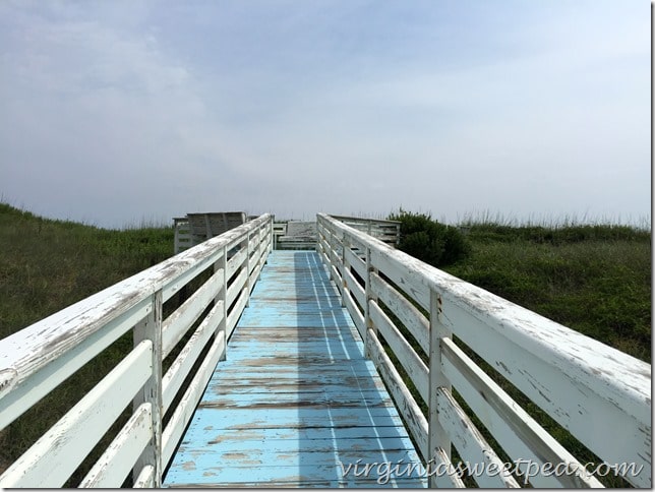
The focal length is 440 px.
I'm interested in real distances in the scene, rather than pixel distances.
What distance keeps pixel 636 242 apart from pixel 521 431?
16025 mm

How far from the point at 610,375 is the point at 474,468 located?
2.68 feet

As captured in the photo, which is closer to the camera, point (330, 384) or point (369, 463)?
point (369, 463)

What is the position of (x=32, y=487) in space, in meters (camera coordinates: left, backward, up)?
(0.67, -1.00, -0.54)

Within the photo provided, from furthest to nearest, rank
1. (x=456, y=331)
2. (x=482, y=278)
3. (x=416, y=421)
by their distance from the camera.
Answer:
(x=482, y=278)
(x=416, y=421)
(x=456, y=331)

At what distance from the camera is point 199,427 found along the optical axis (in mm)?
2648

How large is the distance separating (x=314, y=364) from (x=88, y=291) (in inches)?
220

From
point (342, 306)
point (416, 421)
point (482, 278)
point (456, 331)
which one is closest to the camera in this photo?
point (456, 331)

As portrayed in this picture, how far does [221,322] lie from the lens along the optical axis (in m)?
3.72

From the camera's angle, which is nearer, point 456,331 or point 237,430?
point 456,331

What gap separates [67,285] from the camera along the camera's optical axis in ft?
24.8

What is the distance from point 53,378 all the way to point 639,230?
20.4 metres

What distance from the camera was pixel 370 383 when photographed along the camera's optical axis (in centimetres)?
334

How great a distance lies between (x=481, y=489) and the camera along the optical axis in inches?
53.8

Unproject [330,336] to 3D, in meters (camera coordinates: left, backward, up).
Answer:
(-0.03, -4.53, -0.93)

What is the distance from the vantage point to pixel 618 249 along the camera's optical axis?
11641 mm

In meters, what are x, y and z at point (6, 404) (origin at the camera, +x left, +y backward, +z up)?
(0.65, -0.90, -0.32)

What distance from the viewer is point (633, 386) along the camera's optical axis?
77 cm

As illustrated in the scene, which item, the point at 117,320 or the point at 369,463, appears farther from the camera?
the point at 369,463

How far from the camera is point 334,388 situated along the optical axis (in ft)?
10.6

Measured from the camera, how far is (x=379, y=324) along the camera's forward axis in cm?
332

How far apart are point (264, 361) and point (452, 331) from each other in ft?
7.63

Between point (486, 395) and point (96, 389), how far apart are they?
1.23 meters
